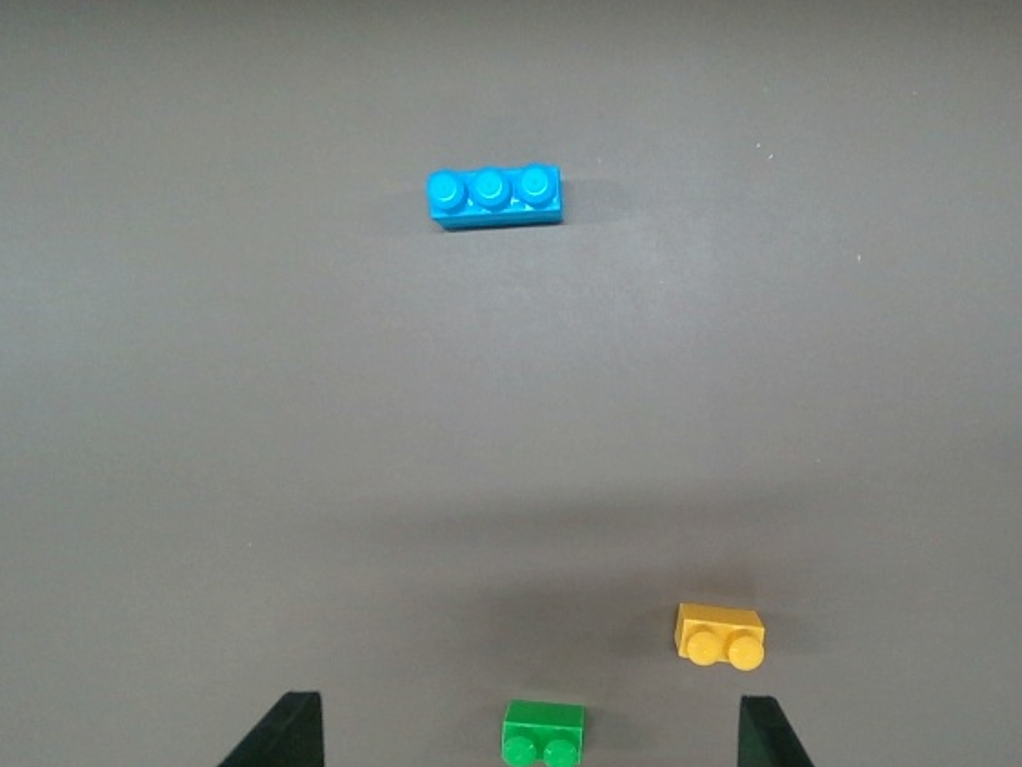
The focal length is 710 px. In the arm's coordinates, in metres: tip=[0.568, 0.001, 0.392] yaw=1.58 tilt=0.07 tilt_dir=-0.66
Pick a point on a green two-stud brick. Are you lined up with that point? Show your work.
Green two-stud brick: pixel (542, 735)
Where the gripper would land: (587, 451)
Gap right in the picture ~ -0.038 m
Gap up in the picture ~ -0.219 m
Picture right, in the arm's axes = (cos(yaw), sin(yaw)) = (cos(1.58), sin(1.58)) = (-0.009, 1.000)
Picture up, in the arm's axes = (-sin(yaw), cos(yaw)) = (-1.000, -0.009)
Move = gap right * picture right + gap up * picture up = -0.038 * (-0.009, 1.000) + (-0.219) * (-1.000, -0.009) = (0.219, -0.036) m
Goal = tip + move = (0.568, 0.001) + (0.219, -0.036) = (0.787, -0.035) m
Distance to move = sqrt(0.219**2 + (-0.036)**2) = 0.222 m
Lined up (within 0.02 m)? 0.222 >= 0.02, so no
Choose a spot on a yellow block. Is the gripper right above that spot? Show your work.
Yellow block: pixel (722, 637)
Where the gripper would land: (587, 451)
Gap right in the picture ~ 0.100 m
Gap up in the picture ~ -0.136 m
Picture right, in the arm's axes = (cos(yaw), sin(yaw)) = (cos(1.58), sin(1.58)) = (-0.009, 1.000)
Picture up, in the arm's axes = (-sin(yaw), cos(yaw)) = (-1.000, -0.009)
Move = gap right * picture right + gap up * picture up = 0.100 * (-0.009, 1.000) + (-0.136) * (-1.000, -0.009) = (0.135, 0.101) m
Goal = tip + move = (0.568, 0.001) + (0.135, 0.101) = (0.703, 0.102) m
Distance to move = sqrt(0.135**2 + 0.101**2) = 0.169 m
Lined up (within 0.02 m)? 0.169 >= 0.02, so no
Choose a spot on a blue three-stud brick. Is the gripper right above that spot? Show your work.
Blue three-stud brick: pixel (495, 195)
Where the gripper would land: (587, 451)
Gap right in the picture ~ -0.057 m
Gap up in the picture ~ 0.186 m
Picture right, in the arm's axes = (cos(yaw), sin(yaw)) = (cos(1.58), sin(1.58)) = (-0.009, 1.000)
Picture up, in the arm's axes = (-sin(yaw), cos(yaw)) = (-1.000, -0.009)
Move = gap right * picture right + gap up * picture up = -0.057 * (-0.009, 1.000) + 0.186 * (-1.000, -0.009) = (-0.185, -0.059) m
Goal = tip + move = (0.568, 0.001) + (-0.185, -0.059) = (0.383, -0.058) m
Distance to move = sqrt((-0.185)**2 + (-0.059)**2) = 0.194 m
Lined up (within 0.02 m)? 0.194 >= 0.02, so no
